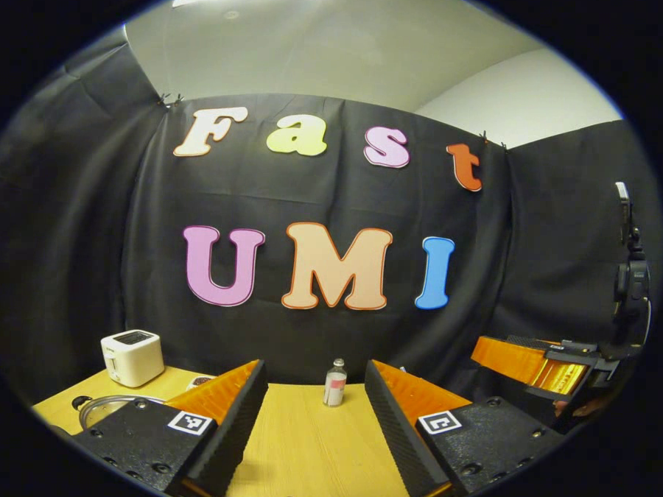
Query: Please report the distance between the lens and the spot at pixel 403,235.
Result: roughly 77.9 cm
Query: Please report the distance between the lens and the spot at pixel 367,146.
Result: roughly 81.5 cm
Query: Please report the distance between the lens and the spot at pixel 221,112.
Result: roughly 79.0 cm
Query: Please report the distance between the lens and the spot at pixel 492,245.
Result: roughly 74.8 cm
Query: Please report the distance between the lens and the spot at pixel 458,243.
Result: roughly 79.4 cm
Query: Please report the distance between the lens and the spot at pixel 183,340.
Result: roughly 66.1 cm
